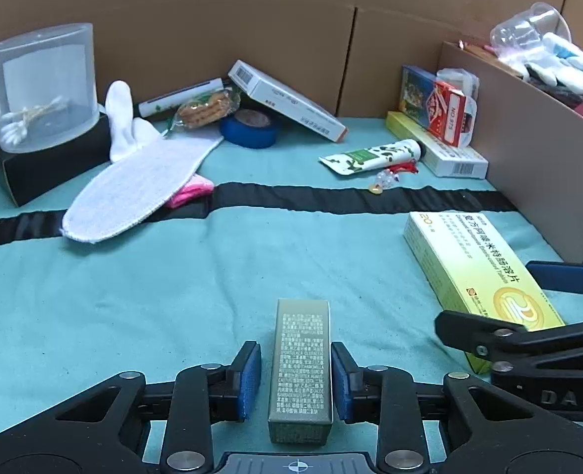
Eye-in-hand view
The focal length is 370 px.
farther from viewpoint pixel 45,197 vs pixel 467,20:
pixel 467,20
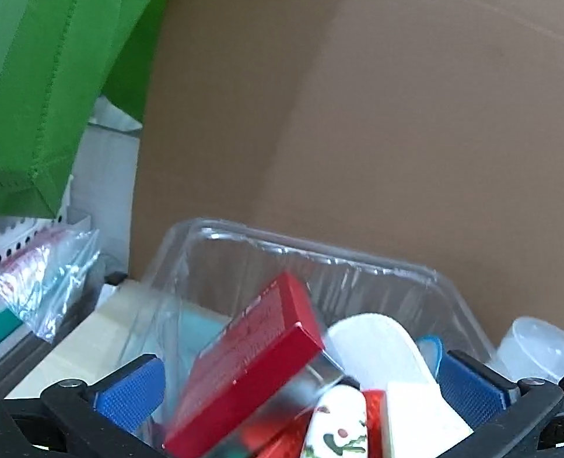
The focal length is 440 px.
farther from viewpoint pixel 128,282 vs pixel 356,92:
pixel 128,282
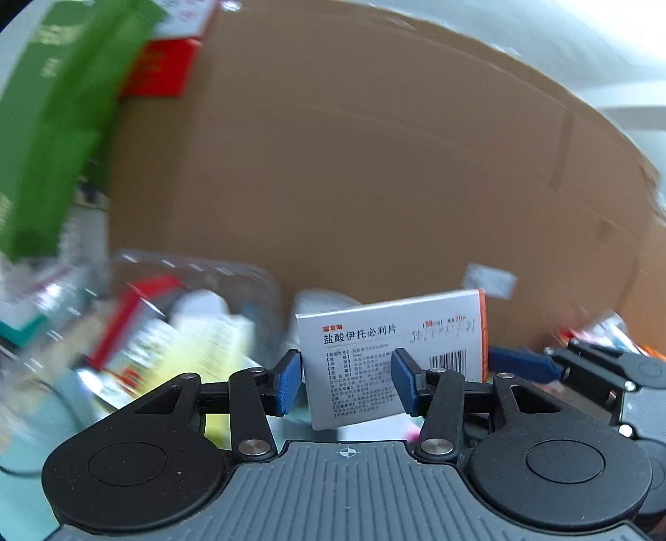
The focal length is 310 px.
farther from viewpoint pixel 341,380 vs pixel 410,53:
pixel 410,53
